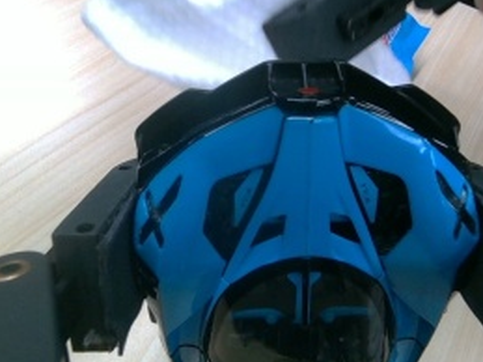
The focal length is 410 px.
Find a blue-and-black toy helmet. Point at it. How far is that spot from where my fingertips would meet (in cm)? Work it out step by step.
Where the fingertips would meet: pixel (292, 178), depth ≈ 11.2 cm
Blue-and-black toy helmet: pixel (306, 217), depth ≈ 6.7 cm
Forward = object depth - fingertip depth = 6.7 - 11.2 = -4.5 cm
Right of the fingertips ≈ -0.2 cm
Down from the fingertips ≈ 0.4 cm
Distance = sqrt(forward^2 + right^2 + down^2) = sqrt((-4.5)^2 + (-0.2)^2 + 0.4^2) = 4.5 cm
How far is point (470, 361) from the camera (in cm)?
20.3
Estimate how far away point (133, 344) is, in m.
0.189
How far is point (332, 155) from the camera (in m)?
0.064
